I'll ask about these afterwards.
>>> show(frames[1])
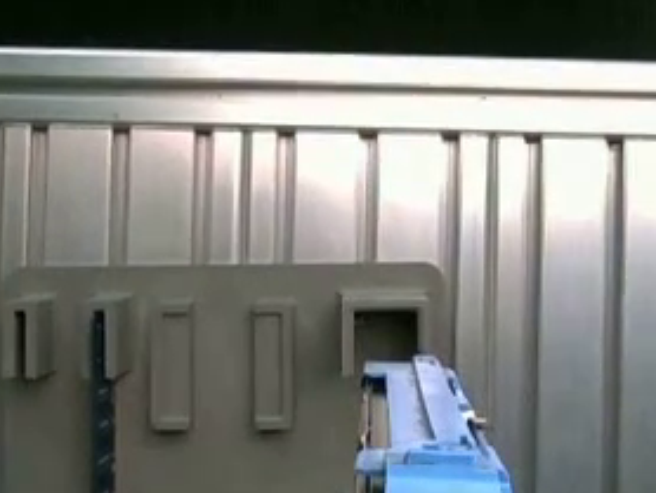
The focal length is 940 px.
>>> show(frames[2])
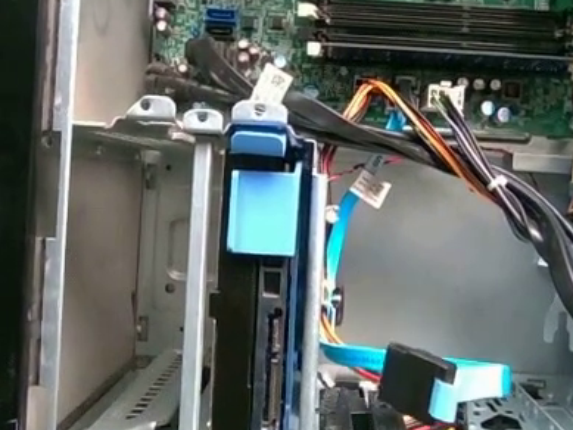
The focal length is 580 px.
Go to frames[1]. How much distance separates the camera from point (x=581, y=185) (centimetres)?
44.5cm
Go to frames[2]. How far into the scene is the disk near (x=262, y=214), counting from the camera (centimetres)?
18.5cm
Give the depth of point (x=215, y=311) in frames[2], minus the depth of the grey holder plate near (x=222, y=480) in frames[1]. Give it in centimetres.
-25.2cm
